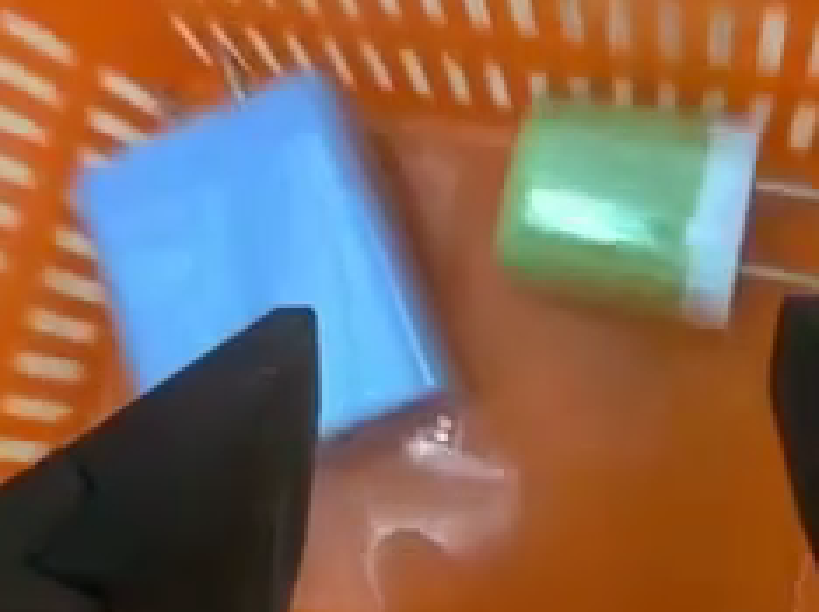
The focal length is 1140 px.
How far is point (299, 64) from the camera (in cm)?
19.4
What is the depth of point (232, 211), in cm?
17.4
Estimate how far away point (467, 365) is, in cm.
18.9
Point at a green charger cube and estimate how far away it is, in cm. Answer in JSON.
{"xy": [621, 204], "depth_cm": 16.1}
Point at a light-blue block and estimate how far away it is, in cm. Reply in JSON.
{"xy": [257, 250], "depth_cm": 17.2}
